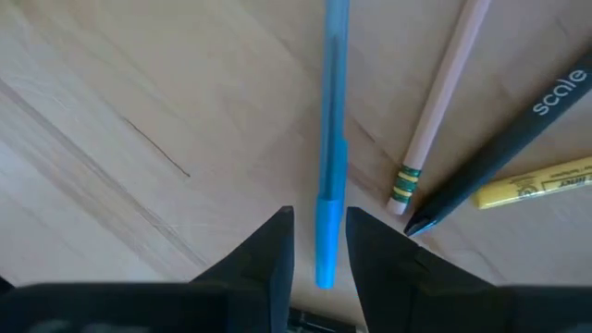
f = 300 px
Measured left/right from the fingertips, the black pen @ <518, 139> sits 6.8 centimetres right.
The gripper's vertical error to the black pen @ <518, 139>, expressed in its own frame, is 2.8 centimetres up.
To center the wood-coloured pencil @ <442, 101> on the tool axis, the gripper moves 4.5 centimetres right and 3.9 centimetres up.
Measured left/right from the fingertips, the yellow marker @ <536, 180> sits 8.0 centimetres right.
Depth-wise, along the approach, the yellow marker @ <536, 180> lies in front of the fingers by 0.6 centimetres.
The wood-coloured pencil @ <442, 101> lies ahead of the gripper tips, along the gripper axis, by 1.8 centimetres.
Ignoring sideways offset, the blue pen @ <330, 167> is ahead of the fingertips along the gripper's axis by 1.3 centimetres.
